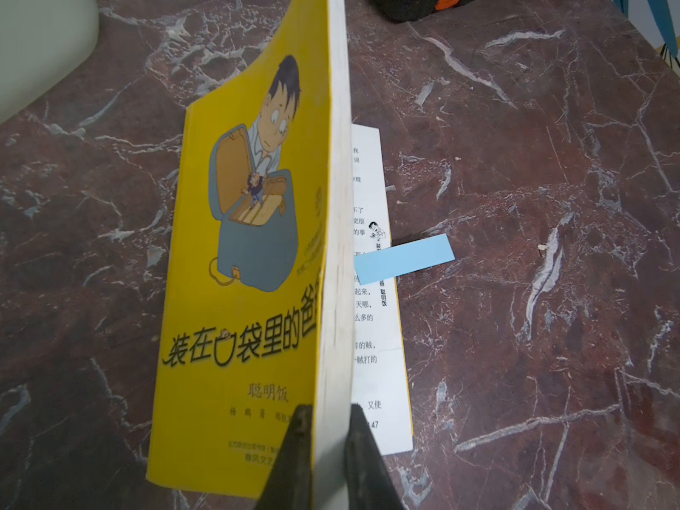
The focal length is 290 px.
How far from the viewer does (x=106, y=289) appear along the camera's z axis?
16.5cm

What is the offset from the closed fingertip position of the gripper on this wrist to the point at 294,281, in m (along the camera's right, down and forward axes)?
(-0.013, -0.040, 0.014)

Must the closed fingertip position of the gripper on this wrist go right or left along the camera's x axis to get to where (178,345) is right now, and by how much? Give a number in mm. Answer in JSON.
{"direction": "left", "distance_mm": 84}

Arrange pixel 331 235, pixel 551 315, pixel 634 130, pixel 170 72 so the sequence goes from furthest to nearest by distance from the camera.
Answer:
1. pixel 634 130
2. pixel 551 315
3. pixel 170 72
4. pixel 331 235

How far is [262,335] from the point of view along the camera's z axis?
117 millimetres

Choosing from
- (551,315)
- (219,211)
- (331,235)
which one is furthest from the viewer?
(551,315)

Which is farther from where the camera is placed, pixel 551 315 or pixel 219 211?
pixel 551 315

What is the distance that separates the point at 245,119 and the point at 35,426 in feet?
0.61

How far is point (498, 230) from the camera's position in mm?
249

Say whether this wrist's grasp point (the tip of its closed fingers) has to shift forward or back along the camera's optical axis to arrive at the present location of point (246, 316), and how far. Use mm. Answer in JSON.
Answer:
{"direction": "forward", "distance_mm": 31}

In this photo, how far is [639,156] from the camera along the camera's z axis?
323 millimetres

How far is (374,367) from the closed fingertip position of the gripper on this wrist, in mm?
86

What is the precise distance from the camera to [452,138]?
0.869 feet

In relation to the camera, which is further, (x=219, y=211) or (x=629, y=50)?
(x=629, y=50)

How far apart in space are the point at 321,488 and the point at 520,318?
0.713 feet

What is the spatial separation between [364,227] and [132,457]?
0.602 ft

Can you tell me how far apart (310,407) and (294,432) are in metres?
0.01

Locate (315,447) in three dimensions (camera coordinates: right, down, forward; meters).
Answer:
(-0.006, 0.044, 0.070)

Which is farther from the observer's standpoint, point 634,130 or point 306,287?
point 634,130

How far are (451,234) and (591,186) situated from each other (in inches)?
6.73

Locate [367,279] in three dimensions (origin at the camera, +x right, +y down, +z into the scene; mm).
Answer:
(18, 15, 189)

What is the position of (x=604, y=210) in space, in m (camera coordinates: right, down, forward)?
(0.253, -0.040, 0.286)

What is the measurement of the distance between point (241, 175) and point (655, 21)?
2.078 ft

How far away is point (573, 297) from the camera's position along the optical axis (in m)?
0.25

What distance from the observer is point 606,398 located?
0.23 meters

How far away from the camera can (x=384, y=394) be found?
0.17 metres

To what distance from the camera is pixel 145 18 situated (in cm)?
22.0
